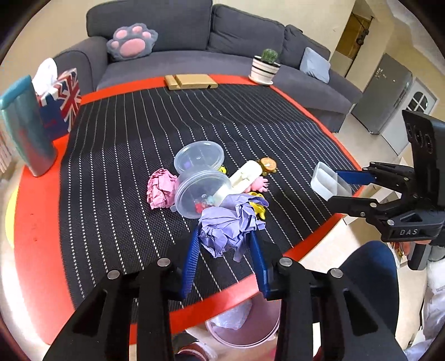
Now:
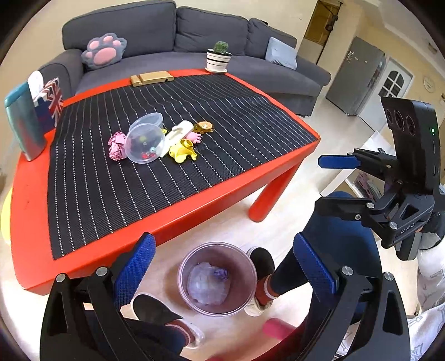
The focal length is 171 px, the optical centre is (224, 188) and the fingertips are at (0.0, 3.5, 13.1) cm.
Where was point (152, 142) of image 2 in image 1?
[208, 189]
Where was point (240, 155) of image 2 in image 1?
[305, 209]
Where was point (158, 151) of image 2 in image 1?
[217, 201]
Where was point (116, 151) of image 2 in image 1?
[161, 202]
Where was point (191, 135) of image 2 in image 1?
[258, 182]
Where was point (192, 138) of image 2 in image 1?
[258, 186]
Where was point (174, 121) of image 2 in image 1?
[231, 154]
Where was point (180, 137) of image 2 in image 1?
[246, 184]
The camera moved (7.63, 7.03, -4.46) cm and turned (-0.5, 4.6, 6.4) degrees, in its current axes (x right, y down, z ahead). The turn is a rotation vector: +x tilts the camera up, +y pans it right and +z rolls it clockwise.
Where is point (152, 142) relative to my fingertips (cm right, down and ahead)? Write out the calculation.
Same point in image 1: (208, 189)
Lens distortion: too large to triangulate
Depth ≈ 21.8 cm
Right of the camera ≈ -10.1 cm
Down from the camera ≈ -6.4 cm
Offset = (right, down, depth) - fingertips = (-10.1, -6.4, 21.8) - (0.0, 3.5, 13.1) = (-10.1, -9.9, 8.7) cm
Is that point where the fingertips would close? no
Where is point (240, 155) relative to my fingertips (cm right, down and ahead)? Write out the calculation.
Same point in image 1: (305, 209)
Lens distortion: too large to triangulate
Depth ≈ 27.9 cm
Right of the camera = (x - centre x) · depth / focal length = (240 - 224) · 27.9 / 171 = 2.6 cm
Down from the camera = (y - centre y) · depth / focal length = (155 - 188) · 27.9 / 171 = -5.4 cm
Offset = (right, down, depth) - fingertips = (2.6, -5.4, 27.9) - (0.0, 3.5, 13.1) = (2.6, -8.9, 14.8) cm
Is that point where the fingertips would close? no
